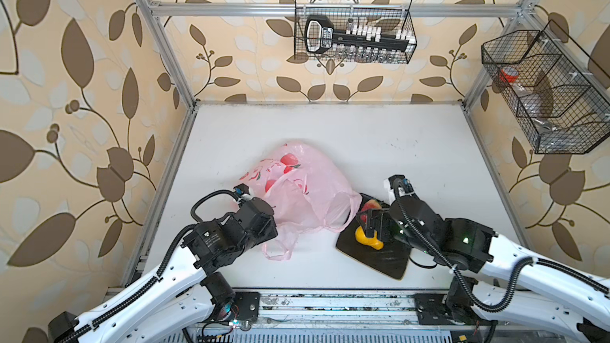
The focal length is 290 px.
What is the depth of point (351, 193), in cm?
82.3
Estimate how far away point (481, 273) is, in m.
0.505
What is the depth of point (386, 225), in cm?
64.2
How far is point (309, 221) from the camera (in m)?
0.833
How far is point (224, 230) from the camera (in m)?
0.575
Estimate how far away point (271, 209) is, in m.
0.600
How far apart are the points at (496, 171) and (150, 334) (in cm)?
113.9
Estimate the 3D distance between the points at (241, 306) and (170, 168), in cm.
58.1
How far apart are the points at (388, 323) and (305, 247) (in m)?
0.298
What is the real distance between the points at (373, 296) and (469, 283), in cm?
24.9
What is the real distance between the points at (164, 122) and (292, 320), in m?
0.794
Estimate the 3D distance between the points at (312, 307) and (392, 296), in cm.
21.7
